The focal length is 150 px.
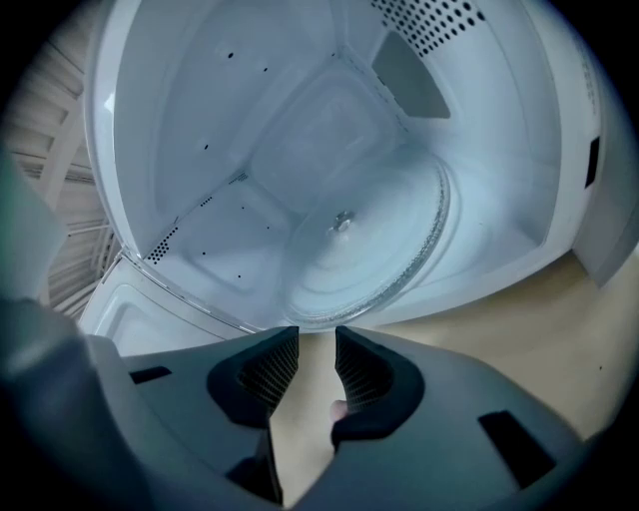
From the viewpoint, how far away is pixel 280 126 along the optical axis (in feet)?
0.723

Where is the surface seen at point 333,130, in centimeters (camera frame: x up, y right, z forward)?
(21.9, 2.9, 22.3)

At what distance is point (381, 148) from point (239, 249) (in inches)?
12.14

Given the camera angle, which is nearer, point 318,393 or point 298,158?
point 318,393

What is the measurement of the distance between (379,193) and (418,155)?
0.074m

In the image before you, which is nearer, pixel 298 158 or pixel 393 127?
pixel 393 127

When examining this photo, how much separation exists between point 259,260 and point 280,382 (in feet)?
0.694

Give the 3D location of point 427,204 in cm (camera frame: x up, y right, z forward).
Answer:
(4.6, 10.2, 11.8)

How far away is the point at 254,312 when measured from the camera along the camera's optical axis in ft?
0.639

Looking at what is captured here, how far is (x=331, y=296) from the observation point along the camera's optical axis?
0.478 feet

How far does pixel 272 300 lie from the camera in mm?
218

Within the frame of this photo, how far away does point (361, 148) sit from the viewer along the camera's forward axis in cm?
23.9

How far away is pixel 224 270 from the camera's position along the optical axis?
20.0cm

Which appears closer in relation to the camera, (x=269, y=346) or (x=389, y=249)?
(x=269, y=346)

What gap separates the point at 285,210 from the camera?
13.48 inches

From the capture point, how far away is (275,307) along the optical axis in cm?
20.1

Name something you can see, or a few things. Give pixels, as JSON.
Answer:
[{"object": "clear glass plate", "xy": [369, 245]}]

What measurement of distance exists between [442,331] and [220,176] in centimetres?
34.8
